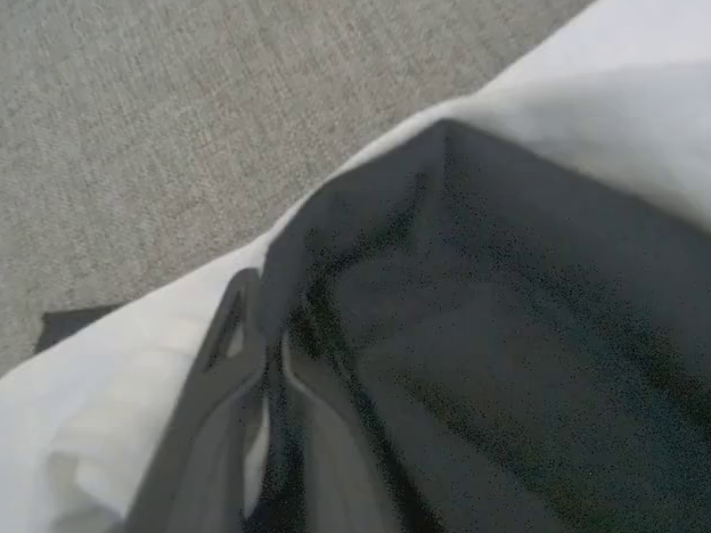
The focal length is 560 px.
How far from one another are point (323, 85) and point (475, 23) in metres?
0.031

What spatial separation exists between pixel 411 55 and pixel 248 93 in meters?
0.033

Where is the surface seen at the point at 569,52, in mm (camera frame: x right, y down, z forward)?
(39, -39, 109)

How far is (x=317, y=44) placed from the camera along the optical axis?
111 millimetres

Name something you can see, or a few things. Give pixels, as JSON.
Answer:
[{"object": "black fabric", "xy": [603, 372]}]

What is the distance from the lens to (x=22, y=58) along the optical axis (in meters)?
0.115

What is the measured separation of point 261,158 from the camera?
10.9 cm

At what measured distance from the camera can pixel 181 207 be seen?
0.366 feet

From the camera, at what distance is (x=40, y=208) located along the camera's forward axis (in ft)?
0.374

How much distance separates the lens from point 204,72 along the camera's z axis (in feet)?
0.365

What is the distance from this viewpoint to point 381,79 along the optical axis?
10.9cm

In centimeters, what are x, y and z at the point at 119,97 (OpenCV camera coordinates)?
(-5.1, -3.6, 11.2)

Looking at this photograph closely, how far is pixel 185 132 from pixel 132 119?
1.3 cm

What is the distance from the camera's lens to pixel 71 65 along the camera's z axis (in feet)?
0.374

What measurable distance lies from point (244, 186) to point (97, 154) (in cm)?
3.4
